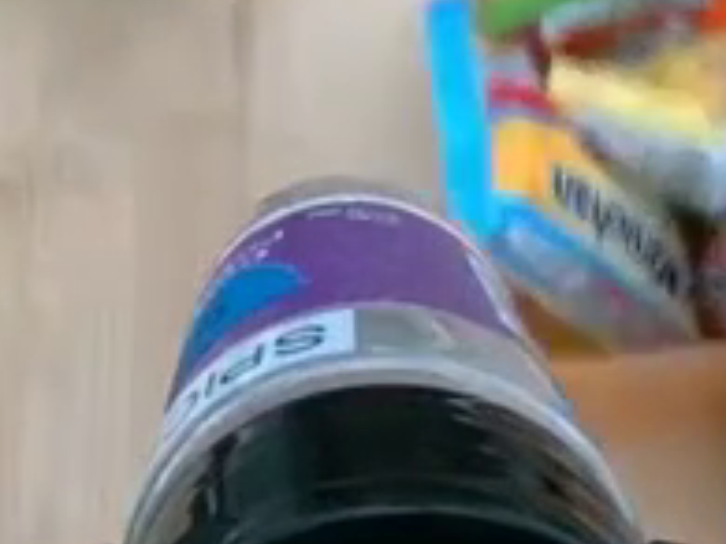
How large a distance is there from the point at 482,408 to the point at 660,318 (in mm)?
360

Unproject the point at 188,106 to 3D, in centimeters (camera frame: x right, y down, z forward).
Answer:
(-8.3, -7.6, 56.9)

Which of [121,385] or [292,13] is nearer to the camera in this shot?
[121,385]

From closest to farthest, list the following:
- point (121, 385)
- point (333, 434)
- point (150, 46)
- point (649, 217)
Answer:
point (333, 434)
point (649, 217)
point (121, 385)
point (150, 46)

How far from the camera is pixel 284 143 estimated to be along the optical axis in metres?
0.553

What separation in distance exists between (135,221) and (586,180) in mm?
212

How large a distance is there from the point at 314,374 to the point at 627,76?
1.203 feet

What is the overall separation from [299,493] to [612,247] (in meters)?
0.347

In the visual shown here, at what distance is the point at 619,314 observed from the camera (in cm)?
43.9

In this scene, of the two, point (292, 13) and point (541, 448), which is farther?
point (292, 13)

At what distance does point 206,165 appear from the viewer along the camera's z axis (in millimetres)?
548

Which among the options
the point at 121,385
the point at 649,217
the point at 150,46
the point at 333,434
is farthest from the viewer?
the point at 150,46

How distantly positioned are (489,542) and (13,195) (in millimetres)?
497

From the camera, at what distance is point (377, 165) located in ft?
1.780

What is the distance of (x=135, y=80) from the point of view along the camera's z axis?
1.903ft

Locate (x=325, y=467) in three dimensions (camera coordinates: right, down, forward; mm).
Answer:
(-3, 15, 88)

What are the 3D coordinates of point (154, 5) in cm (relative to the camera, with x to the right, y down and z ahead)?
(-10.5, -13.1, 60.6)

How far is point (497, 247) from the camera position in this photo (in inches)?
15.62

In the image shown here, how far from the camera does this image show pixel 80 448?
0.472m

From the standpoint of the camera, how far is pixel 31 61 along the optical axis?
59.0 cm

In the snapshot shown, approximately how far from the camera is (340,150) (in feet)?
1.798

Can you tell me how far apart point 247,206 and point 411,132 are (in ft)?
0.267
